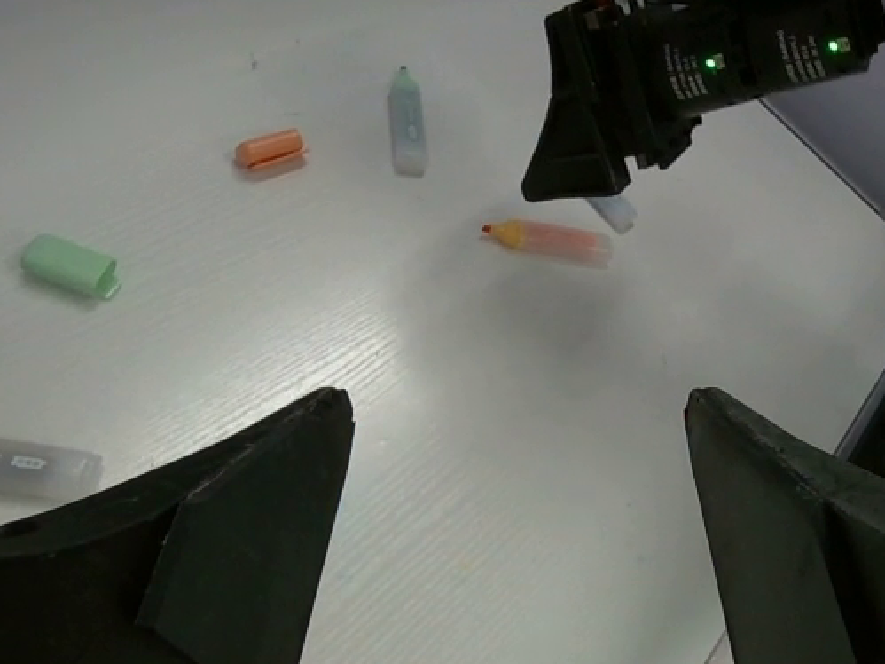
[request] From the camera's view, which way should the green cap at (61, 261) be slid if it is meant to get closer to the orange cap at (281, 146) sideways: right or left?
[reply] right
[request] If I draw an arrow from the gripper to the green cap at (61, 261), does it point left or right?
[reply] left
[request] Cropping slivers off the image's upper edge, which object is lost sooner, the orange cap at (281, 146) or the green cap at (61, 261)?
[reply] the orange cap
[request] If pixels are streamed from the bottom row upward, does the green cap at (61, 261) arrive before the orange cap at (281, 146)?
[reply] yes
